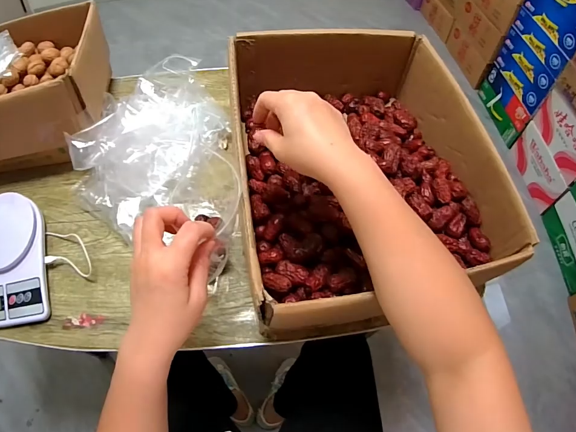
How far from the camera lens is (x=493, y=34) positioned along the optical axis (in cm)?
157.3

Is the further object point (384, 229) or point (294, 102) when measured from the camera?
point (294, 102)

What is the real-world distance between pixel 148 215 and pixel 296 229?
0.690 feet

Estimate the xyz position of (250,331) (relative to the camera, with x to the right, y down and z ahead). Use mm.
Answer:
(-49, 154, 476)

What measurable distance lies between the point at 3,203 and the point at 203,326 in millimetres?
383

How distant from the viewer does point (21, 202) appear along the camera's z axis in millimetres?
484

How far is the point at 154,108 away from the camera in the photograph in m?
0.580

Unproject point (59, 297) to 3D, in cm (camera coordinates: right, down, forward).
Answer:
(-33.8, 12.9, 47.0)

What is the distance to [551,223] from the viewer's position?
136.2 cm

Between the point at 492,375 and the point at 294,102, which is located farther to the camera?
the point at 294,102

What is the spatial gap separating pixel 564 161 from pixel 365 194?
4.823 ft

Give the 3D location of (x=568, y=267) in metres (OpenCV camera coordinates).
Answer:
(1.170, 0.249, 1.227)

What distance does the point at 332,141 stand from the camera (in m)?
0.327

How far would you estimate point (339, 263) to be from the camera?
1.521 feet

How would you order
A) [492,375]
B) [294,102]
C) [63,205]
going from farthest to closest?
[63,205], [294,102], [492,375]

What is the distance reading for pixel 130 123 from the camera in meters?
0.545

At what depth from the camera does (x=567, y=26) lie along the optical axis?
3.567 ft

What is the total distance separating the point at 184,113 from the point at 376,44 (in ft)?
1.155

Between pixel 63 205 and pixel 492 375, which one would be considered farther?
pixel 63 205

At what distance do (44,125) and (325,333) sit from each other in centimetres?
57.4

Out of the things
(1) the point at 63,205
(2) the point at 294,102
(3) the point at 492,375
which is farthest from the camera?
(1) the point at 63,205

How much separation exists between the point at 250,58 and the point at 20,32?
472 mm

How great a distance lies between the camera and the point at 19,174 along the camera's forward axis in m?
0.552
